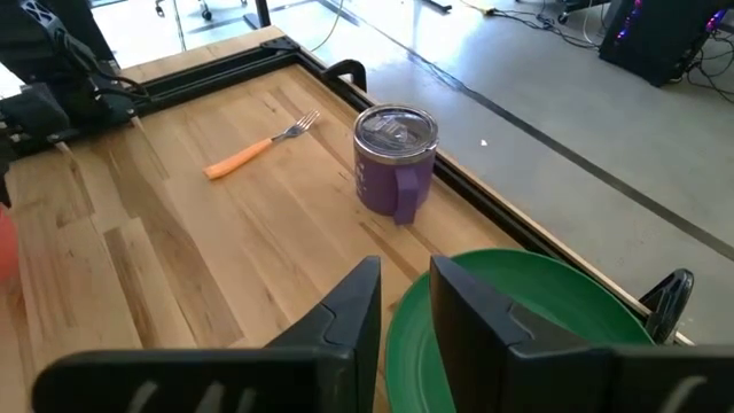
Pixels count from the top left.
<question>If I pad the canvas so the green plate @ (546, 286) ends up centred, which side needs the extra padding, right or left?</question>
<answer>right</answer>
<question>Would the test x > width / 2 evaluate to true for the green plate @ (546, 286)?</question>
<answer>yes</answer>
